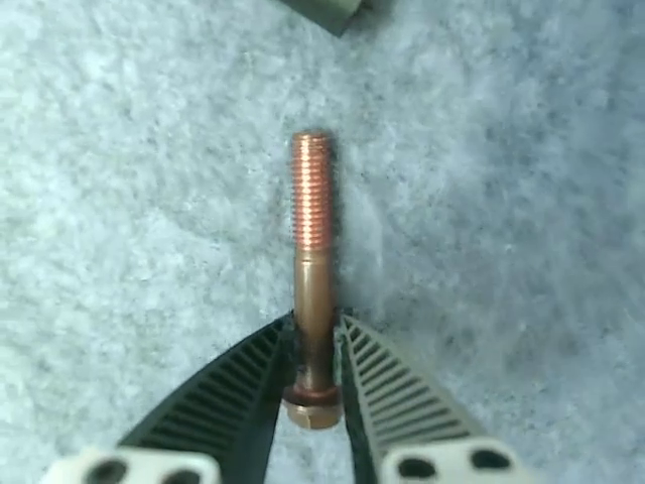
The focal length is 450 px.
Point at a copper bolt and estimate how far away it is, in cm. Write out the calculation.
Position in the image: (312, 398)
Endpoints: (301, 133), (313, 427)
Apparent span = √((313 − 301)² + (427 − 133)²) = 294 px
Actual span ≈ 7.6 cm
Distance from the camera = focal length × actual span ÷ apparent span = 450 × 7.6 ÷ 294 = 11.6 cm
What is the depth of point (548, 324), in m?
0.132
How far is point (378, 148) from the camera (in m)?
0.109
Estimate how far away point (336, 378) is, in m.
0.120
